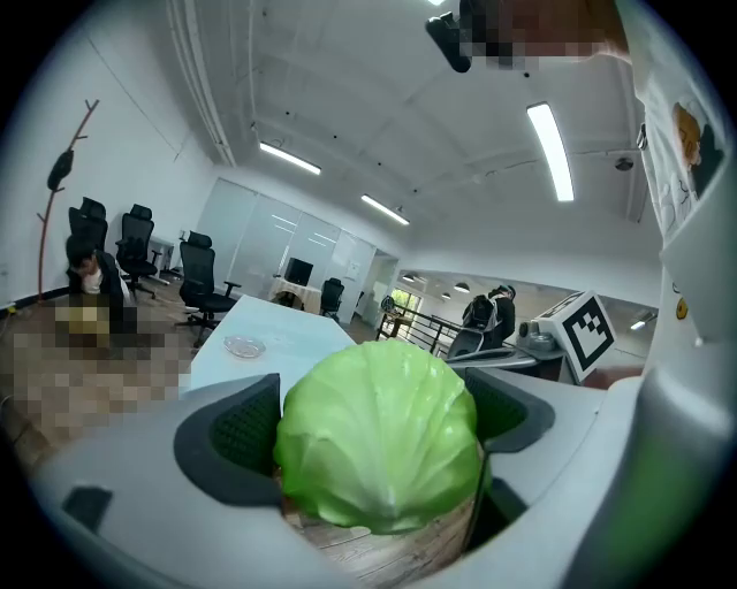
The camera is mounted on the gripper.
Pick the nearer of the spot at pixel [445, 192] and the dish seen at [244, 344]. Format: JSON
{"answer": "dish seen at [244, 344]"}
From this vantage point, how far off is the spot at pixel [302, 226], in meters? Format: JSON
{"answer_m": 3.93}
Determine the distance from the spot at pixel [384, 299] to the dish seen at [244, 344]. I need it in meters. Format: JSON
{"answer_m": 3.94}
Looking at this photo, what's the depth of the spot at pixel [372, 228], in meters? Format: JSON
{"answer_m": 4.83}
